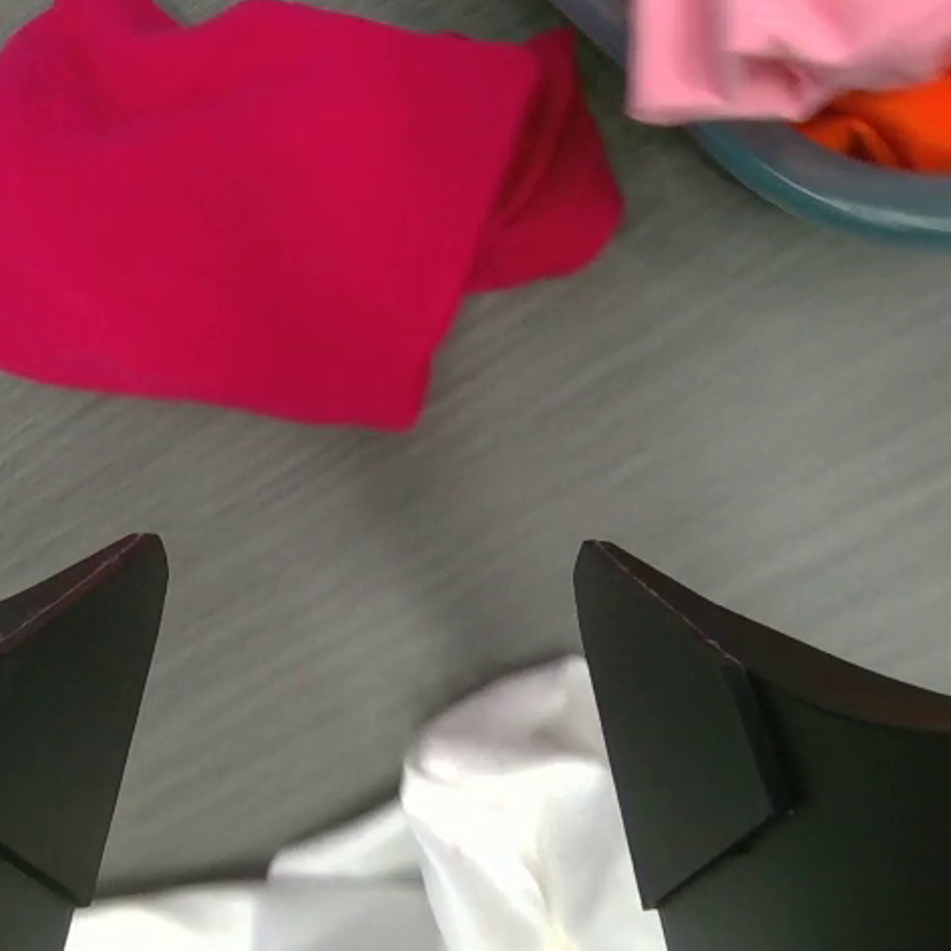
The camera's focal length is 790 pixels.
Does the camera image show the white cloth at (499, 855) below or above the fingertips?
In the camera image, the white cloth at (499, 855) is below the fingertips.
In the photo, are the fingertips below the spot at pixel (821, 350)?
Yes.
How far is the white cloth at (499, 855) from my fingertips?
Estimated at 14.3 cm.
